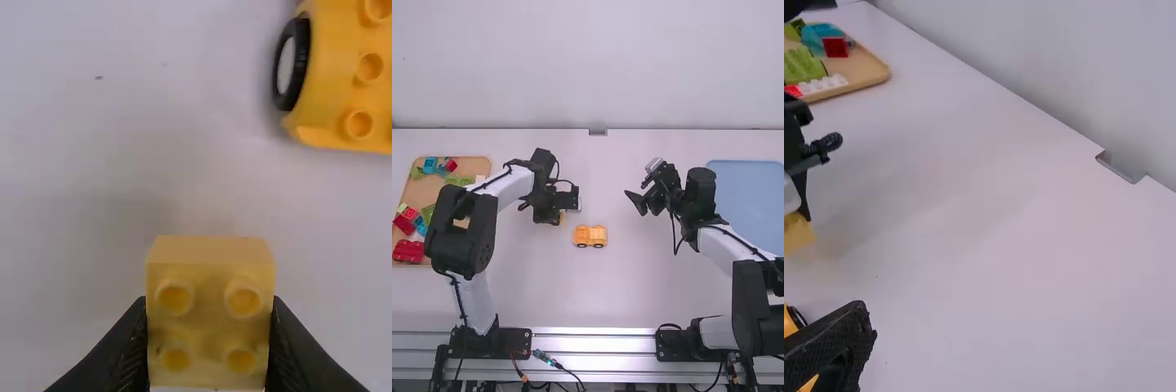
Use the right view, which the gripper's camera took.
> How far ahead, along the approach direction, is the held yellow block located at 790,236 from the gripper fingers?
6.0 inches
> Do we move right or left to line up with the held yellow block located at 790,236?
Left
